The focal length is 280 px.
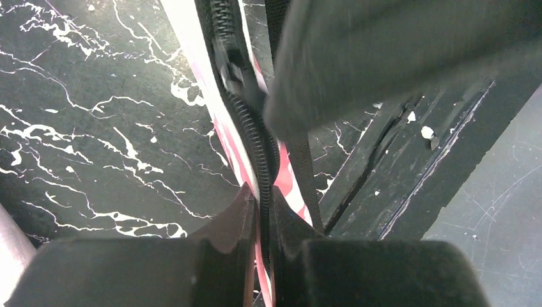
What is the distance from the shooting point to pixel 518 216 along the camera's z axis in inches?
14.75

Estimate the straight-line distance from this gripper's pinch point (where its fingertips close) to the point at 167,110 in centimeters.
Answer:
16.8

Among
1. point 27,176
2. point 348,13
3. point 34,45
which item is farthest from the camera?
point 27,176

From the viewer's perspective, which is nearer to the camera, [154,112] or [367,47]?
[367,47]

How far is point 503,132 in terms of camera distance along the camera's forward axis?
1.082ft

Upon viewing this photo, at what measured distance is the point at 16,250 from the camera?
261 mm

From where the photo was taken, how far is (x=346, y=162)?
0.319 meters

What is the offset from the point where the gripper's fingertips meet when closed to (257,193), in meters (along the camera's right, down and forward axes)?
(-0.001, -0.001, -0.028)

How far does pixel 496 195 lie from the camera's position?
0.359 metres

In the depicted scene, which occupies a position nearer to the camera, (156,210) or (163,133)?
(163,133)

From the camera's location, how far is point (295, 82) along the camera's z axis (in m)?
0.074

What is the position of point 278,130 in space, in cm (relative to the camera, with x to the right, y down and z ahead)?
(0.4, -0.8, 8.4)

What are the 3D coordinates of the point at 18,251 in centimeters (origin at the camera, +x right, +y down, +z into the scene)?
(-23.6, 9.1, 26.2)

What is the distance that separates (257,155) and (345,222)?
0.862 ft

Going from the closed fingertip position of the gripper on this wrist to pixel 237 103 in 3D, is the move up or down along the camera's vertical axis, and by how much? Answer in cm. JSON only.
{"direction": "up", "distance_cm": 3.9}

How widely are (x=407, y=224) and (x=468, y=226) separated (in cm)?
9.3

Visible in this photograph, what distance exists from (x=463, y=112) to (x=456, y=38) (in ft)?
1.038

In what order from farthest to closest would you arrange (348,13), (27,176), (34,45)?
(27,176) → (34,45) → (348,13)

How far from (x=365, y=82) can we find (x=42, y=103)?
301 millimetres

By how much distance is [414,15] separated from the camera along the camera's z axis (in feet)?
0.199

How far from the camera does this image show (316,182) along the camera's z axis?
31.9 cm

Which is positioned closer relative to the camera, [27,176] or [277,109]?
[277,109]

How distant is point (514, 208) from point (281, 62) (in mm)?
456

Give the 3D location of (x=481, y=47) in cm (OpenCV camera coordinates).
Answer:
(4.8, -2.4, 6.1)

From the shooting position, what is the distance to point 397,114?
312mm

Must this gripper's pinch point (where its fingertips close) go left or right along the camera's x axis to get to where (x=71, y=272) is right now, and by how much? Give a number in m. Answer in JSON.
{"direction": "left", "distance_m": 0.019}

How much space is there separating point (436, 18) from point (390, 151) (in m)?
0.286
